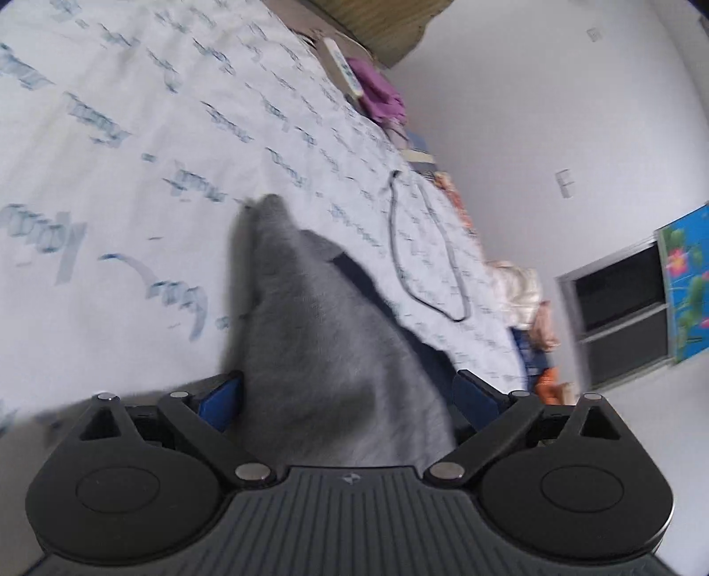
The camera's distance to the printed bedsheet near 133,133 comes out to 0.122 metres.
Between pixel 354,533 and pixel 617,245, the nearer to the camera turns out to be pixel 354,533.
Of pixel 485,394 and pixel 446,229, the camera is farther from pixel 446,229.
In camera coordinates, pixel 587,202 has a depth of 1.658 metres.
The actual distance between pixel 354,533 and the printed bedsheet near 133,133 is close to 0.178 metres.
The scene depth at pixel 198,149 is 0.158 metres.
